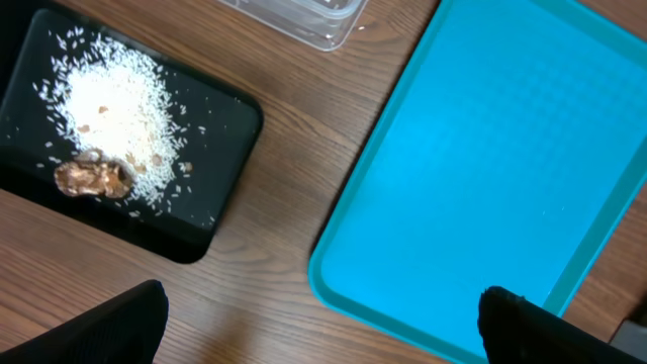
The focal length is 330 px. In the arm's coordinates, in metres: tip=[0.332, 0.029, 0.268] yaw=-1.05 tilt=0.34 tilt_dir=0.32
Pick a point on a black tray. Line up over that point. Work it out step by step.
Black tray: at (174, 234)
Spot straight below the gripper: (307, 183)
Error right in the image ≈ -0.151 m
Error up in the image ≈ -0.059 m
Image right, in the arm's axes = (cos(yaw), sin(yaw)) = (cos(-1.05), sin(-1.05)) = (0.498, -0.867)
Image up, in the arm's axes = (-sin(yaw), cos(yaw)) = (0.867, 0.498)
Move = error right · image right + error up · image up = -0.151 · (0.498, -0.867) + (-0.059) · (0.867, 0.498) = (-0.126, 0.102) m
Goal = tip + move = (0.332, 0.029) + (-0.126, 0.102) = (0.206, 0.131) m
Length of the move = √((-0.126)² + 0.102²) = 0.162 m
Lined up already (within 0.02 m)? 0.162 ≥ 0.02, so no
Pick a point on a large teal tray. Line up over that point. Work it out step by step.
Large teal tray: at (497, 178)
Spot straight below the gripper: (307, 183)
Error right in the image ≈ 0.219 m
Error up in the image ≈ 0.007 m
Image right, in the arm's axes = (cos(yaw), sin(yaw)) = (cos(-1.05), sin(-1.05)) = (0.498, -0.867)
Image up, in the arm's axes = (-sin(yaw), cos(yaw)) = (0.867, 0.498)
Move = error right · image right + error up · image up = 0.219 · (0.498, -0.867) + 0.007 · (0.867, 0.498) = (0.115, -0.186) m
Goal = tip + move = (0.332, 0.029) + (0.115, -0.186) = (0.447, -0.157) m
Length of the move = √(0.115² + (-0.186)²) = 0.219 m
Lined up already (within 0.02 m)? 0.219 ≥ 0.02, so no
